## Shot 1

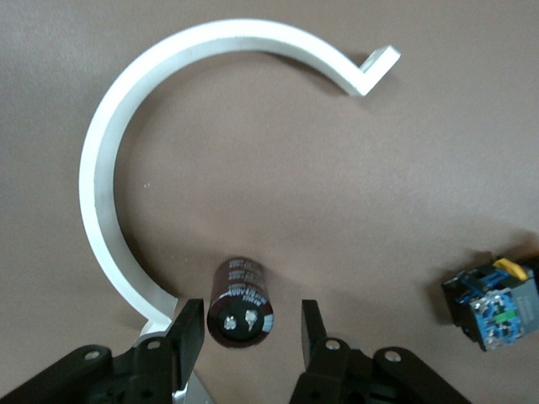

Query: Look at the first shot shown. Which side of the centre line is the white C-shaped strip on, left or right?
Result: left
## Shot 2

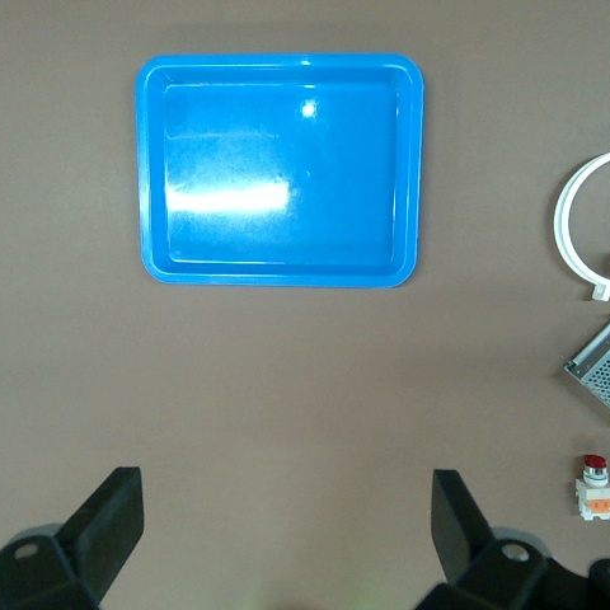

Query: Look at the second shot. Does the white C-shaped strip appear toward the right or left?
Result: right
